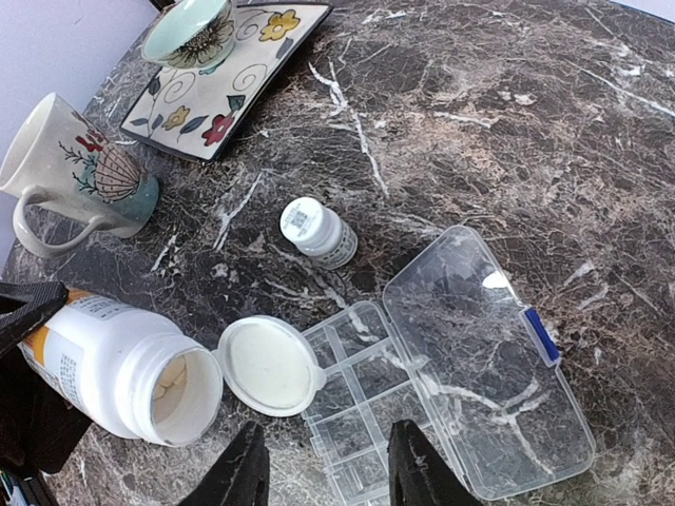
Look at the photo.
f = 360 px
Please find the distance between the flowered square plate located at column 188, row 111 and the gripper's fingertips. I need it in inches. No need to be exact. Answer in a sentence.
The distance from the fingertips to the flowered square plate is 14 inches.
Fingertip proximity: the white cap located at column 268, row 363 or the cream mug located at column 61, row 166? Answer in a sentence.
Of the white cap located at column 268, row 363 and the cream mug located at column 61, row 166, the one closer to the gripper's fingertips is the white cap.
